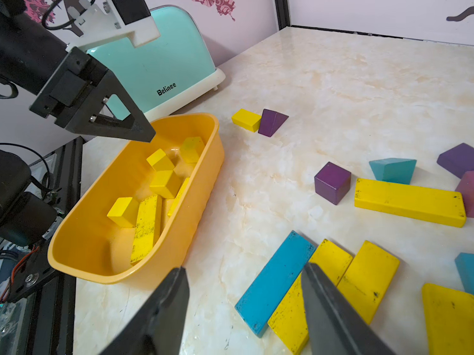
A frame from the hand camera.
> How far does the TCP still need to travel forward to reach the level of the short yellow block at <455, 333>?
2.1 cm
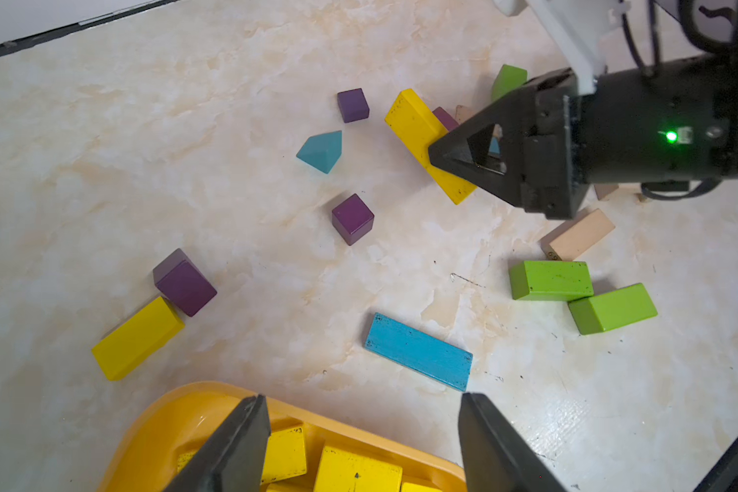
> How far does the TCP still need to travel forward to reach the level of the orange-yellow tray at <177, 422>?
9.0 cm
